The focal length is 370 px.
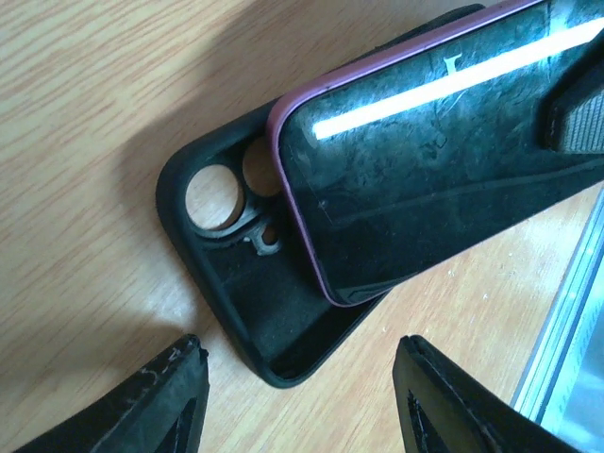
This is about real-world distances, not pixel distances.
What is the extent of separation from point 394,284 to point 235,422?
0.07 metres

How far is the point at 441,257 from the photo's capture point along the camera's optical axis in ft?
0.39

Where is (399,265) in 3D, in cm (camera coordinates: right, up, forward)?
(3.1, -1.3, 11.3)

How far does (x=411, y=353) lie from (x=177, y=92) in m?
0.08

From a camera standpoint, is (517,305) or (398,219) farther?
(517,305)

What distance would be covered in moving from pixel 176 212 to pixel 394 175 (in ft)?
0.18

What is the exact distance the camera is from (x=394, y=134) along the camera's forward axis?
0.09m

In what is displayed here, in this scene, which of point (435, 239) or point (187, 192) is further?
point (435, 239)

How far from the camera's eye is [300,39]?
107 millimetres

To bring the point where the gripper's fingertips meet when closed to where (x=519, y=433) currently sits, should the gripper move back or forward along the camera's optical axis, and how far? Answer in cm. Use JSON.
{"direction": "back", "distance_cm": 4.4}

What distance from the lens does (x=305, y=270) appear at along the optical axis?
0.12 meters

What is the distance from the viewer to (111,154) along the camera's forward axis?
0.260 ft

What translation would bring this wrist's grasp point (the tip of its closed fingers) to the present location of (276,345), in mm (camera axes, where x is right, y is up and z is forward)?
(-7, -4, 19)

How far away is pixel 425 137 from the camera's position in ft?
0.31

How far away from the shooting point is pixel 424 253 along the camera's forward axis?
0.11 meters

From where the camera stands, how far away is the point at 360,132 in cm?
8.9

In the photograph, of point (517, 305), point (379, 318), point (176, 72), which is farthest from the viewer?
point (517, 305)

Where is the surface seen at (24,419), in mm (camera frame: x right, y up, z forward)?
(-57, -40, 75)

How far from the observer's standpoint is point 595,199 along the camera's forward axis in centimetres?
36.7

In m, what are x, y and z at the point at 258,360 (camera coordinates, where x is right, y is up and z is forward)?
(-0.012, -0.039, 0.106)

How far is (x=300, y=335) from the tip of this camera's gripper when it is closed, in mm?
25

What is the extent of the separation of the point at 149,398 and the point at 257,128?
6.4cm

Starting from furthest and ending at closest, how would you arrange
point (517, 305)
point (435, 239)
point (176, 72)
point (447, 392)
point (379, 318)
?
1. point (517, 305)
2. point (379, 318)
3. point (435, 239)
4. point (176, 72)
5. point (447, 392)

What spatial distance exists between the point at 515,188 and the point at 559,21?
0.05 m

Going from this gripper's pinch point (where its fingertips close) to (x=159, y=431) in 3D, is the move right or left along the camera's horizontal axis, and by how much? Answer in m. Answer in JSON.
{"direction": "left", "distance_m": 0.026}

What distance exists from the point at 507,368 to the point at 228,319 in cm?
24.6

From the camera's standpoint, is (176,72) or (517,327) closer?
(176,72)
